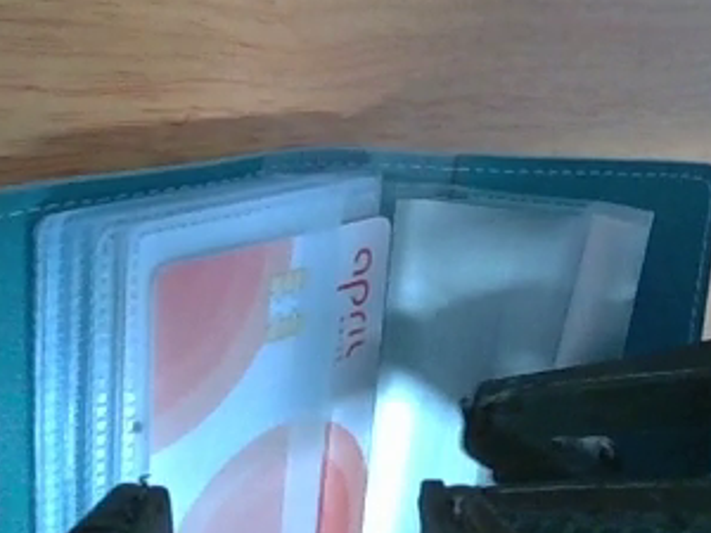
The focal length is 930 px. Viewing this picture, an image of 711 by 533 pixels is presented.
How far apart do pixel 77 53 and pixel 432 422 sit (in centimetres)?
10.0

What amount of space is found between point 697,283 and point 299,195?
8.4 centimetres

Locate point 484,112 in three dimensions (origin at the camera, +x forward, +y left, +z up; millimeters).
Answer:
(216, -30, 36)

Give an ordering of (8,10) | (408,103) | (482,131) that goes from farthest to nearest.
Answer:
(482,131) → (408,103) → (8,10)

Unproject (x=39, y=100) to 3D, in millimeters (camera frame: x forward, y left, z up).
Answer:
(124, 44, 23)

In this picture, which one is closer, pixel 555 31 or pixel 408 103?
pixel 408 103

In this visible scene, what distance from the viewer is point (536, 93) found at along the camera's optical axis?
9.16 inches

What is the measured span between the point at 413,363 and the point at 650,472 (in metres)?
0.05

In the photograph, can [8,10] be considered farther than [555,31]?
No

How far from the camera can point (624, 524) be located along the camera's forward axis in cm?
13.2

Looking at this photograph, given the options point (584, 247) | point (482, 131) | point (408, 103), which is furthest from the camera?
point (482, 131)

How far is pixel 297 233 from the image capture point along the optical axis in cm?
14.8

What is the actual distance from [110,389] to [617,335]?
0.319 ft

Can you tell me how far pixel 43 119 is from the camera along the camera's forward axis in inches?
4.95

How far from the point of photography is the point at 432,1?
0.19m

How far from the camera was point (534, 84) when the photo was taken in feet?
0.76

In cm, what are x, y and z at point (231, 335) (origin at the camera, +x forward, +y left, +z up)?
(14.1, 1.9, -1.0)

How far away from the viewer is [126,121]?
0.449ft

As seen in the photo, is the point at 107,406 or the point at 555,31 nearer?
the point at 107,406

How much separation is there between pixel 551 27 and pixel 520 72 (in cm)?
1.7

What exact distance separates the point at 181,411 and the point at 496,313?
68 millimetres

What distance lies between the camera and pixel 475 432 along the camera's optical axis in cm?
17.0

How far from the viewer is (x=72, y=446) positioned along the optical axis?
128mm
